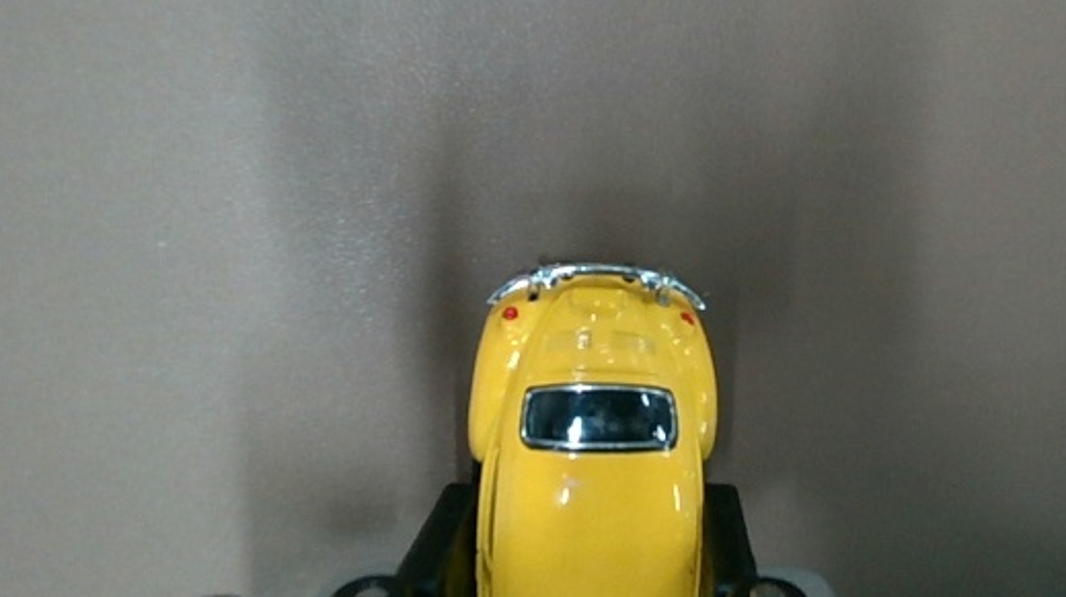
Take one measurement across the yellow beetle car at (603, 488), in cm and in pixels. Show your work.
Real size ≈ 3.7 cm
Edges: (481, 485), (701, 492)
Size in pixels = √((701 − 481)² + (492 − 485)²) = 220 px
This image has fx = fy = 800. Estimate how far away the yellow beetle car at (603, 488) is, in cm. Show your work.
Depth = focal length × real size ÷ size in pixels = 800 × 3.7 ÷ 220 = 13.5 cm
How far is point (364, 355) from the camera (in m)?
0.148
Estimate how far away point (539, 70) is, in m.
0.149
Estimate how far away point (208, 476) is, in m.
0.146
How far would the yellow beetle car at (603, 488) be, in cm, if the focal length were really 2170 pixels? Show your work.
Depth = focal length × real size ÷ size in pixels = 2170 × 3.7 ÷ 220 = 36.5 cm
